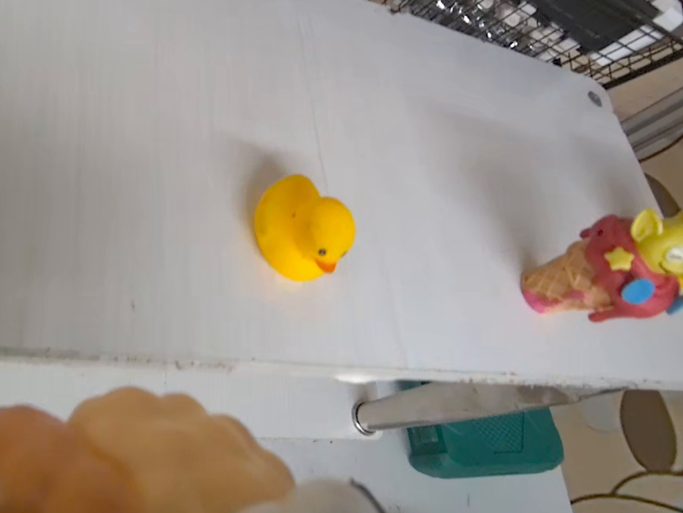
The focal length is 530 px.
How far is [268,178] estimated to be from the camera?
22.4cm

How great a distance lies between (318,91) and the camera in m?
0.26

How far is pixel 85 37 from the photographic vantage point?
190mm

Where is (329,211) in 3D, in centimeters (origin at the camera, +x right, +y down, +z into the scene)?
(-0.5, -1.5, 19.6)

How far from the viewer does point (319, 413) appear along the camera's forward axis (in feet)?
1.77

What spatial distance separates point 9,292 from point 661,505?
826mm

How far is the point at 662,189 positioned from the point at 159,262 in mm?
794

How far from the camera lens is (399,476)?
25.64 inches

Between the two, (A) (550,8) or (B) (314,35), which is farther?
(A) (550,8)

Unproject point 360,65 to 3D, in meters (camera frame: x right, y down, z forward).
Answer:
(0.008, -0.093, 0.288)

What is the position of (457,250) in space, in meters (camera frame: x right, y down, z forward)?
(0.049, -0.004, 0.279)

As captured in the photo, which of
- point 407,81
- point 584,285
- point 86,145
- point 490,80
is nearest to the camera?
point 86,145

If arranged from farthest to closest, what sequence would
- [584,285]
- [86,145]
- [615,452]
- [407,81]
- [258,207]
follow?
[615,452], [407,81], [584,285], [258,207], [86,145]

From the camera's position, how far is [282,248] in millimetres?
204

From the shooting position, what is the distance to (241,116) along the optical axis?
22.6 cm

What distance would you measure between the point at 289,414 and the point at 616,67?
362 millimetres

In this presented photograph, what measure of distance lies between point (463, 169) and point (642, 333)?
0.12m

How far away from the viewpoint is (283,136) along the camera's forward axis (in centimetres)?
23.7

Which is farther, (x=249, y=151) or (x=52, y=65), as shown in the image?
(x=249, y=151)

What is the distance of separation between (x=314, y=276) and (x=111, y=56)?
0.380 ft

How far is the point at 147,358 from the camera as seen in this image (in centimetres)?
16.8

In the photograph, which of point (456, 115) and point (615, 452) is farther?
point (615, 452)

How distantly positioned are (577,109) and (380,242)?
220 mm
